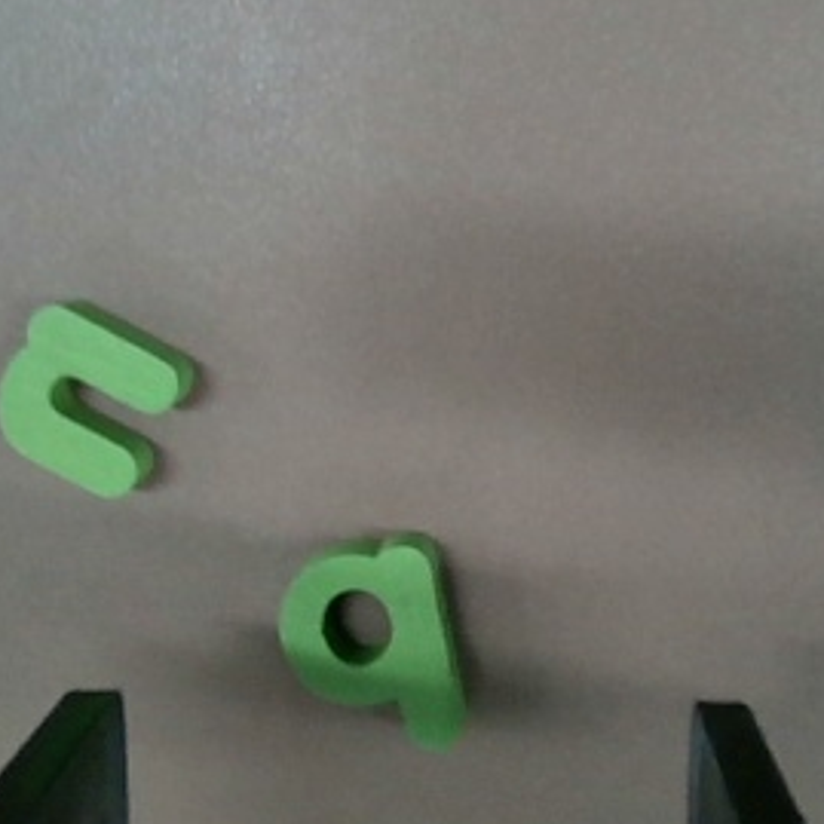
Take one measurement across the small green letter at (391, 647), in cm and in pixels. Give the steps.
Actual span ~ 2.5 cm
Edge pixels: (291, 664), (451, 637)
Apparent span = sqrt((451 - 291)**2 + (664 - 637)**2) = 162 px
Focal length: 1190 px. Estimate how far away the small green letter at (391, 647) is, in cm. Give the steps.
Distance from the camera = focal length * actual span / apparent span = 1190 * 2.5 / 162 = 18.4 cm
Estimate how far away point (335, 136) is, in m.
0.176
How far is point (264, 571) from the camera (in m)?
0.186
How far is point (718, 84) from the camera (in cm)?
17.4
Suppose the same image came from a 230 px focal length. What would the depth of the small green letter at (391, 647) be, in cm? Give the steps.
Distance from the camera = focal length * actual span / apparent span = 230 * 2.5 / 162 = 3.5 cm
